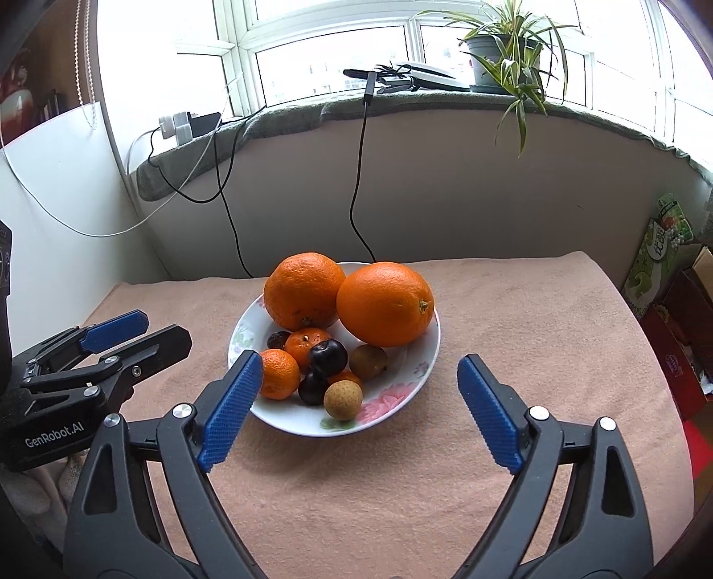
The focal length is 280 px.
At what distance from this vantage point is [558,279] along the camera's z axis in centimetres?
26.0

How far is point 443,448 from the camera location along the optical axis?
15.8cm

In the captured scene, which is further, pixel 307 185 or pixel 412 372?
pixel 307 185

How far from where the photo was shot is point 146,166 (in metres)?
0.390

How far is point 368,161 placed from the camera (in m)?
0.379

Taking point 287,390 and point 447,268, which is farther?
point 447,268

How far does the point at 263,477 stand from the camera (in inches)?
6.07

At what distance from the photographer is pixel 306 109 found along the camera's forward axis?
341mm

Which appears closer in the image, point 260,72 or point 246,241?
point 246,241

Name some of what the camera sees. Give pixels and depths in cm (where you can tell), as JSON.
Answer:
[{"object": "potted plant", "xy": [504, 49]}, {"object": "green bag", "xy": [660, 254]}, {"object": "white flowered plate", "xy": [401, 392], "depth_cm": 17.1}, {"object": "tan round fruit", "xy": [342, 400], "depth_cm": 15.8}, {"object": "peach cloth", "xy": [513, 339], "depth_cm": 21.7}]

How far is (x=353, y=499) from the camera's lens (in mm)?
138

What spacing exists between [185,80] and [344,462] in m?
0.985

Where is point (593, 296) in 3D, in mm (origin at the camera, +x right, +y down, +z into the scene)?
(267, 17, 227)

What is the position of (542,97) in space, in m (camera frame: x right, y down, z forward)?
(0.216, -0.216, 0.212)

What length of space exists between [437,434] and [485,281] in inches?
6.98

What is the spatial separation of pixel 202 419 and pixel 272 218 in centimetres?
41.6

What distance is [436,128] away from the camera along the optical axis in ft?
1.119

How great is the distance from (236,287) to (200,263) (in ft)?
0.858
